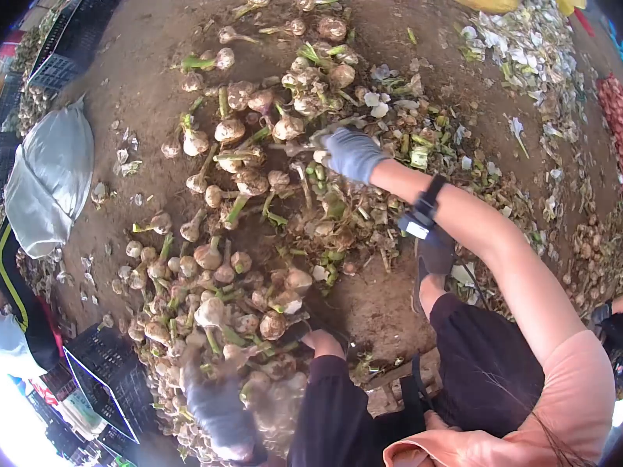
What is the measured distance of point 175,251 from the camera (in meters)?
0.56

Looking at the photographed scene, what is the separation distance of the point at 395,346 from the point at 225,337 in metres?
0.44

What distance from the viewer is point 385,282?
1.792 ft

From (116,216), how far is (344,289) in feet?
2.36

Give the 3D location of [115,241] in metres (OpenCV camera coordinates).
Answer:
(-0.636, 0.023, 0.584)

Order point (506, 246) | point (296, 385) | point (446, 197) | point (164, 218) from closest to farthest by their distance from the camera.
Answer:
point (506, 246), point (446, 197), point (296, 385), point (164, 218)

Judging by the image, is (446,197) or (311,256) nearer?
(446,197)

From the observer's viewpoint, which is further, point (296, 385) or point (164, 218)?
point (164, 218)

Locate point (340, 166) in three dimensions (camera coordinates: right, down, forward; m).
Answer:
(0.048, -0.112, 0.387)

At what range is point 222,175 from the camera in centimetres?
52.4

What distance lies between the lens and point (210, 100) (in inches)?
19.28

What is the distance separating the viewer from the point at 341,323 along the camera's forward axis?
0.56 metres

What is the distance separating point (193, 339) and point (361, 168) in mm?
493

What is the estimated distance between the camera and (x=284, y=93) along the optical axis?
463 millimetres

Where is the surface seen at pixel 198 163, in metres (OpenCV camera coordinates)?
(-0.273, -0.170, 0.519)

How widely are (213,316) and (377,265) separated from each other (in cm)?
37.0

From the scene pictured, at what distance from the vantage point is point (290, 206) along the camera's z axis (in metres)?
0.52

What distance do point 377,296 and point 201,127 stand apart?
1.968 feet

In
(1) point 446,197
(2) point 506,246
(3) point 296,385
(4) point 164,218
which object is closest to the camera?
(2) point 506,246

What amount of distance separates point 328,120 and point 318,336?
47.2 cm

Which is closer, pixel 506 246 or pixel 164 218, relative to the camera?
pixel 506 246

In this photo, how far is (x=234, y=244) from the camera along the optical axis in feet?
1.78

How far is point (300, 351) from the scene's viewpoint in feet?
1.80
